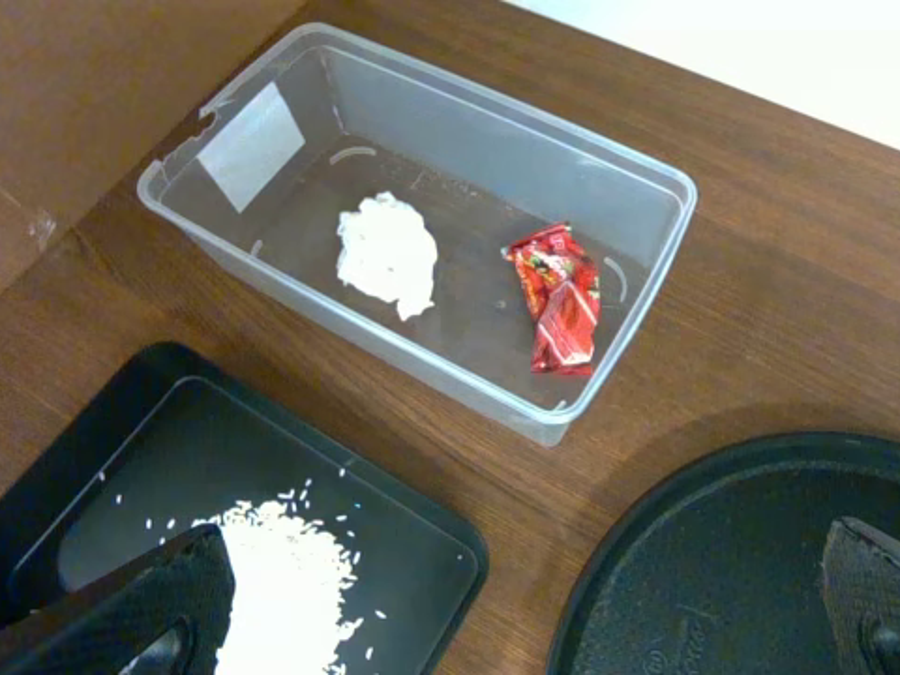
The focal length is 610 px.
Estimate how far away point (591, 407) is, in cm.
42.0
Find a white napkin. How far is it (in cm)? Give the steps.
Pixel: (390, 254)
Opposite edges: (387, 192), (387, 302)
Size in the image = 302 − 192 = 110 px
Real size ≈ 7.8 cm
Depth = focal length × real size / size in the image = 610 × 7.8 / 110 = 43.3 cm
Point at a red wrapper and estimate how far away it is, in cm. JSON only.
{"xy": [559, 299], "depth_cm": 41.7}
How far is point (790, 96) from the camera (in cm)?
53.4
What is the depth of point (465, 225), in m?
0.478
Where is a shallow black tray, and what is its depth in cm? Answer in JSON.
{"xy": [100, 450], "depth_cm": 38.9}
